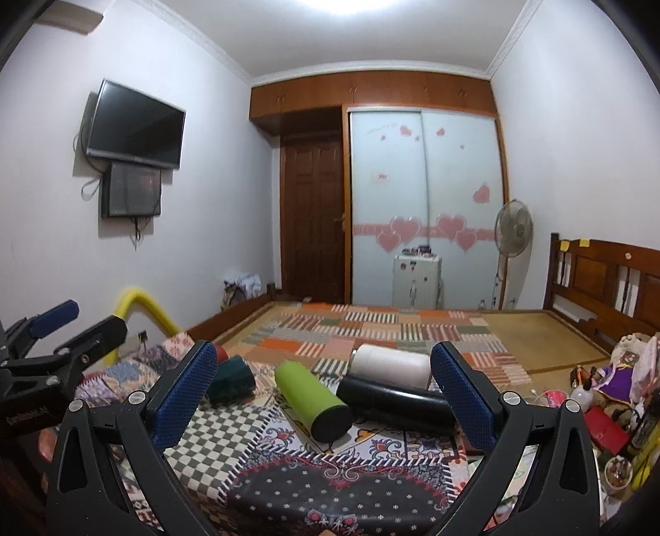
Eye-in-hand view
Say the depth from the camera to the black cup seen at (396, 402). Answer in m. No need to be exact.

roughly 0.3 meters

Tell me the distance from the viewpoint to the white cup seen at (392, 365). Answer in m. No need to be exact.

roughly 0.4 meters

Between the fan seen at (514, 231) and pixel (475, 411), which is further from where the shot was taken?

the fan seen at (514, 231)

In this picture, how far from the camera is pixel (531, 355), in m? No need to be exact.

roughly 0.7 meters

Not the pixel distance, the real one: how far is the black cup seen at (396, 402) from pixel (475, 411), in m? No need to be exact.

roughly 0.3 meters

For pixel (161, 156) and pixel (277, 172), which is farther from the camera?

pixel (277, 172)

